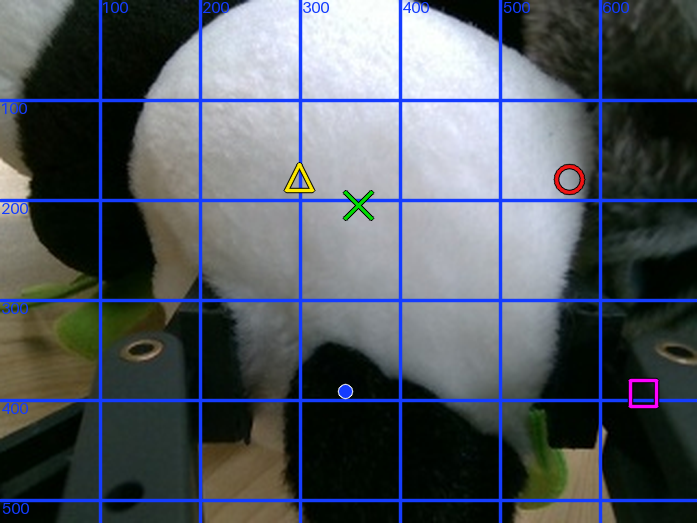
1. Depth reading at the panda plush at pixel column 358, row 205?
7.4 centimetres
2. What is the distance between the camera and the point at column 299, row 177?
7.4 centimetres
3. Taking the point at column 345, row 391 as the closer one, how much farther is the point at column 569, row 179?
2.2 centimetres
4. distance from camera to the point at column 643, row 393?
6.5 centimetres
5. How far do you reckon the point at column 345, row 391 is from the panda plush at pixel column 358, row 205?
2.9 centimetres
